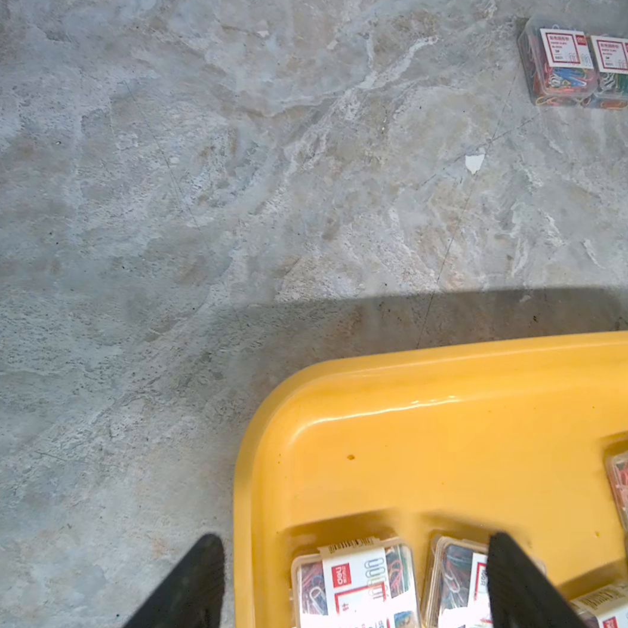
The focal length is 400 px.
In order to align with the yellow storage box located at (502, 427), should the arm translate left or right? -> Right.
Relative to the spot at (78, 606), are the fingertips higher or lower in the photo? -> Higher.
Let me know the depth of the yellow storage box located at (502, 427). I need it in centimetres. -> Around 28.1 centimeters.
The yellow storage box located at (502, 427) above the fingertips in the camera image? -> Yes.
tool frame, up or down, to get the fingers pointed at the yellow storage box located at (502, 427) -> Down.
